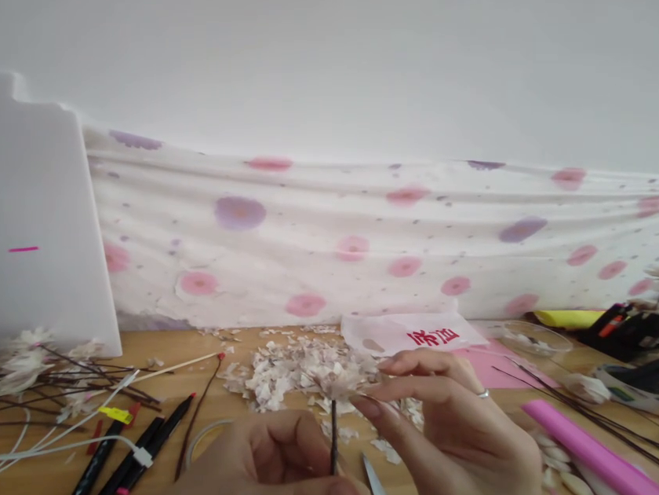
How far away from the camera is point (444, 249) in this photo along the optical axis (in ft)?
2.023

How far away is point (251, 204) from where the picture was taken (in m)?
0.429

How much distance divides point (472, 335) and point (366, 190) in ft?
1.689

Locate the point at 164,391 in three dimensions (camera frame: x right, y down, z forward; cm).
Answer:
(-27.5, 32.0, 35.6)

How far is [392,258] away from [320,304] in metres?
0.217

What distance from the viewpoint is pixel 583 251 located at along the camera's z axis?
0.746 meters

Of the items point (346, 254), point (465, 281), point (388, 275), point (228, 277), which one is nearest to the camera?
point (228, 277)

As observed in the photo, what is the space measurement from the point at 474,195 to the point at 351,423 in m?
0.581

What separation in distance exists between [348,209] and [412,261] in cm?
23.6

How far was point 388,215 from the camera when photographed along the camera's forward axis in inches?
20.64

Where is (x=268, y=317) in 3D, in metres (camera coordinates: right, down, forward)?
(-0.148, 0.226, 0.573)

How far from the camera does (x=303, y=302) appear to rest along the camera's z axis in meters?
0.578

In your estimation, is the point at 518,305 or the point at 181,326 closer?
the point at 181,326

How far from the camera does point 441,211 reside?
0.565 meters

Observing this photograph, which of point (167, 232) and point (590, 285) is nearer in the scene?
point (167, 232)

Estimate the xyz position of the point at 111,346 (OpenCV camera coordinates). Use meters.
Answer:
(-0.412, 0.249, 0.392)

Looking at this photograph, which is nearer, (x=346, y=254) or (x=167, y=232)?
(x=167, y=232)

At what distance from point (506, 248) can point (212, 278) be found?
2.248ft

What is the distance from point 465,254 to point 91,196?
2.463 feet

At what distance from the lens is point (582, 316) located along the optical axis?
0.803 m

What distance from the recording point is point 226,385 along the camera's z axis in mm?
381

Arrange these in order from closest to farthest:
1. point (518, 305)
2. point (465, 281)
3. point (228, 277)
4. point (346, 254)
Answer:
point (228, 277) → point (346, 254) → point (465, 281) → point (518, 305)

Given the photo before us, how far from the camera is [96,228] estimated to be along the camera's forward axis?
339 millimetres
